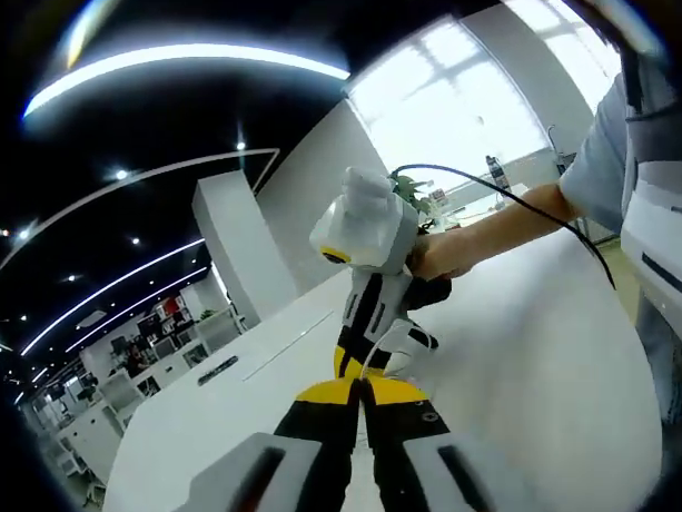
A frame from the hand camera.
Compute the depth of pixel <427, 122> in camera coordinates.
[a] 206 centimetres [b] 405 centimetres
a
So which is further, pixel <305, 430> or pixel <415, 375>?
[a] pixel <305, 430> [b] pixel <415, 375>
b
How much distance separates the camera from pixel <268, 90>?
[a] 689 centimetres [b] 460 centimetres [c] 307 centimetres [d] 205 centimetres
d
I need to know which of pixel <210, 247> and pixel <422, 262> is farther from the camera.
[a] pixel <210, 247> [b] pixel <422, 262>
a
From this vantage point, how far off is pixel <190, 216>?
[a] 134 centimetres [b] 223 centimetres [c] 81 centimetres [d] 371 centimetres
d
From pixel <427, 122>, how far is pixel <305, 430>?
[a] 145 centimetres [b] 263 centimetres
b
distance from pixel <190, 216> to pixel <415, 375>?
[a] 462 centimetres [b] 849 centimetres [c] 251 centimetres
a
